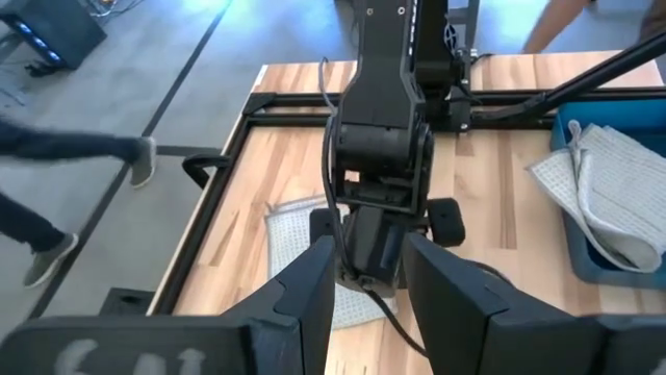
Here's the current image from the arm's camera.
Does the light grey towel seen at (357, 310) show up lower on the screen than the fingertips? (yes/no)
yes
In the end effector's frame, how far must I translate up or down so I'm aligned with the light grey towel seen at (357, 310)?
down: 25.8 cm
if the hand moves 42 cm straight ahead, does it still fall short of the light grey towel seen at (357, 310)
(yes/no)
no
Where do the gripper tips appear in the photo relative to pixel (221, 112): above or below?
below
